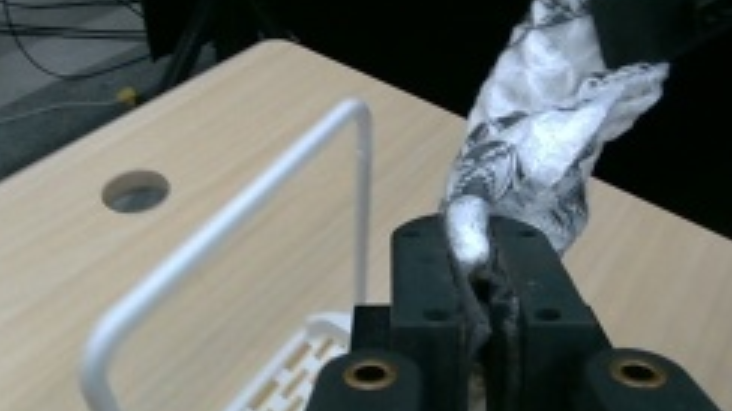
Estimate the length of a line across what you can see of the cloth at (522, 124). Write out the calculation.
True span ~ 3.2 cm
Opposite edges: (477, 99), (592, 164)
Span in pixels = sqrt((592 - 477)**2 + (164 - 99)**2) = 132 px
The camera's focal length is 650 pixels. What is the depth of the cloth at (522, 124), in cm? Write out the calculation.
Depth = focal length * true span / span in pixels = 650 * 3.2 / 132 = 15.8 cm
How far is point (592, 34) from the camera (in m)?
0.153
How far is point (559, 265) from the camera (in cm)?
9.2
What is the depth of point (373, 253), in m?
0.467
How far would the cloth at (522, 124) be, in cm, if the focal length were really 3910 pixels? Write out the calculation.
Depth = focal length * true span / span in pixels = 3910 * 3.2 / 132 = 94.8 cm
